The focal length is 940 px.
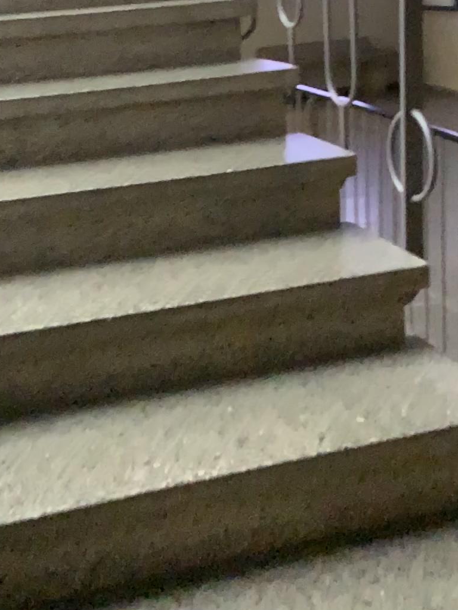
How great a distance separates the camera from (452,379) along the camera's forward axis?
5.52ft

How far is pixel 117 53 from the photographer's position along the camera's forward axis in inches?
92.1

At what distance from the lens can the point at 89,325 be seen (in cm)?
161

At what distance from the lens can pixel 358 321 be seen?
69.2 inches

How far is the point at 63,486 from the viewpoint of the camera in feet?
4.54

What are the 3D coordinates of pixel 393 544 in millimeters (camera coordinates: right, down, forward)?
(254, 368, 1516)

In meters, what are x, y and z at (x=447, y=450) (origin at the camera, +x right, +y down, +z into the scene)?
(0.34, 0.23, 1.53)

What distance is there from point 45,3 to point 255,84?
652 mm

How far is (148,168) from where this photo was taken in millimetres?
1944

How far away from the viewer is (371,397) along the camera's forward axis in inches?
64.0

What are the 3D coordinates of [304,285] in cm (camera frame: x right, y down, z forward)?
(13, -4, 169)

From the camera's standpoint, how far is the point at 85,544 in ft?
4.53

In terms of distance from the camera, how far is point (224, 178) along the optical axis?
1.92 m

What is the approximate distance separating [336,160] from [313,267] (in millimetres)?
335
